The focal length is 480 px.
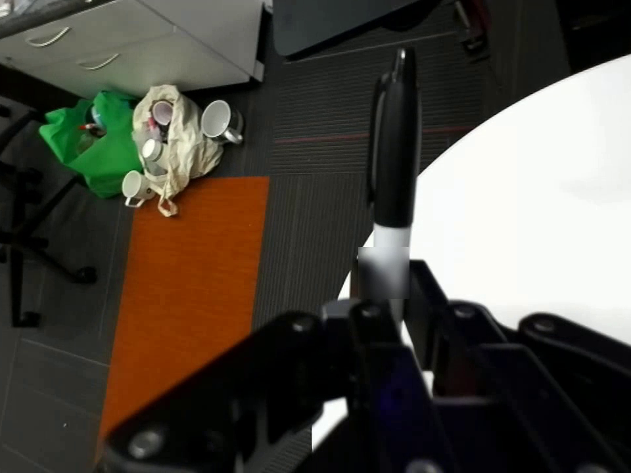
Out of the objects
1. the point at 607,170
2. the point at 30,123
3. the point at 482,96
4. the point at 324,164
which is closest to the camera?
the point at 607,170

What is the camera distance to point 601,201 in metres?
0.355

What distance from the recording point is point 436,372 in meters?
0.134

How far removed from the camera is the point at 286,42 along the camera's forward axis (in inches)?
20.31

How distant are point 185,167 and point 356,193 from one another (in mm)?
555

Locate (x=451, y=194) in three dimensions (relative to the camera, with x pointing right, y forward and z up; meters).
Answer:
(0.114, 0.409, 0.035)

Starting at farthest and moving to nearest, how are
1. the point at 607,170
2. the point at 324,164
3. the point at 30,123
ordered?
the point at 30,123
the point at 324,164
the point at 607,170

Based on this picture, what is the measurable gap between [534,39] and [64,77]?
4.396 feet

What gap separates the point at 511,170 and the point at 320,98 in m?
1.018

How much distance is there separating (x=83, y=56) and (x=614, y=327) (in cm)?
143.0

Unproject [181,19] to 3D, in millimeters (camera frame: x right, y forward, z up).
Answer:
(-332, 1189, 539)

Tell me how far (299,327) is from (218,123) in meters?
1.395

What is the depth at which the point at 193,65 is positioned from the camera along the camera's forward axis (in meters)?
1.361

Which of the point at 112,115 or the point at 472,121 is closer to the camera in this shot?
the point at 472,121

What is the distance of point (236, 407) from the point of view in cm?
9.3

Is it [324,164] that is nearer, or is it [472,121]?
[472,121]

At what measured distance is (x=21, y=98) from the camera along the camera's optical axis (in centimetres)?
168.5

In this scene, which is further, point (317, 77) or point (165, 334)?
point (165, 334)

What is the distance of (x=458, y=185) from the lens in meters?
0.407

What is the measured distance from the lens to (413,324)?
6.04 inches

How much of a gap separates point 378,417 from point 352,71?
131.0 centimetres

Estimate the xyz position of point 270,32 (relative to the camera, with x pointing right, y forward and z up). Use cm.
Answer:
(-13.8, 146.7, 62.1)

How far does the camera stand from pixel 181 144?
1445 mm
